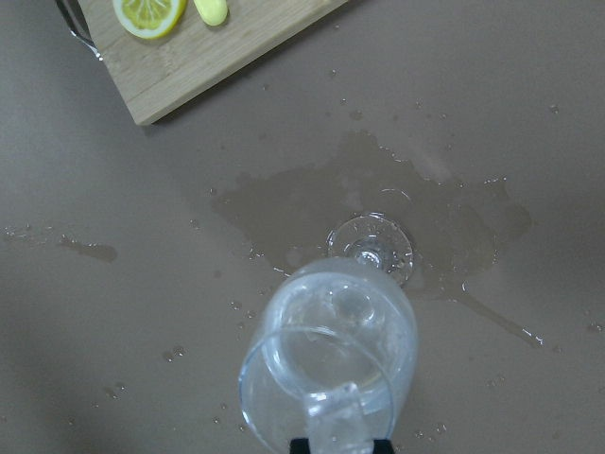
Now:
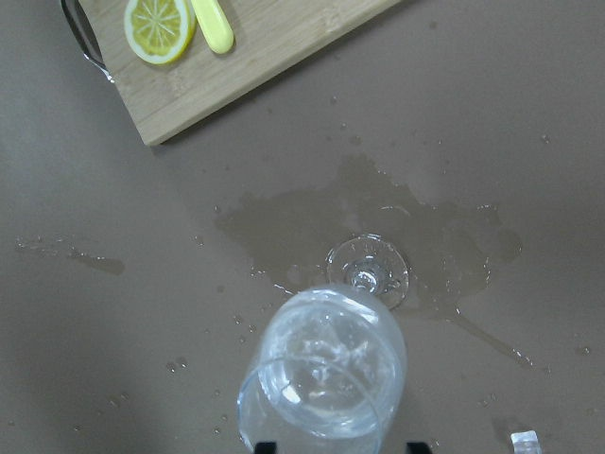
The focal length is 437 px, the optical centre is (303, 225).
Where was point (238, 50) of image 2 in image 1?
[233, 22]
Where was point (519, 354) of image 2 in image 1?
[528, 333]
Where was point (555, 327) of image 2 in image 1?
[565, 305]
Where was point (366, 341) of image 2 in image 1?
[376, 313]
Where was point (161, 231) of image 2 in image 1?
[155, 215]
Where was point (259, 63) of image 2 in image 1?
[254, 35]
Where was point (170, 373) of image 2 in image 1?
[167, 363]
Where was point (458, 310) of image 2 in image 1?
[464, 289]
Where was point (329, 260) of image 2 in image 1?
[330, 242]
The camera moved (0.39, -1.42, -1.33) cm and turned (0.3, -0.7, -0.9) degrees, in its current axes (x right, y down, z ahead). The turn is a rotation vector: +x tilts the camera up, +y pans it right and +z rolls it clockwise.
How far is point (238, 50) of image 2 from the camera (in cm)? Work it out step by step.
In image 1: (233, 22)
Lens distortion: small
With the camera's turn undone = (233, 22) rotated by (-0.3, 0.7, 0.9) degrees = (242, 24)
Shift in y = 24 - 50 = -26 px
Pixels from centre = 24 - 225 = -201 px
Depth = (focal length * move down - pixels from centre * move ahead) / shift = (437 * (-1.42) - (-201) * (-1.33)) / (-26) = (-620.54 - 267.33) / (-26) = -887.87 / (-26) = 34.1 cm
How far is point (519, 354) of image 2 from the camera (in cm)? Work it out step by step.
In image 1: (528, 333)
Lens distortion: small
With the camera's turn undone = (528, 333) rotated by (-0.3, 0.7, 0.9) degrees = (533, 340)
Shift in x = 533 - 519 = 14 px
Pixels from centre = 533 - 303 = 230 px
Depth = (focal length * move right - pixels from centre * move ahead) / shift = (437 * 0.39 - 230 * (-1.33)) / 14 = (170.43 - (-305.9)) / 14 = 476.33 / 14 = 34.0 cm
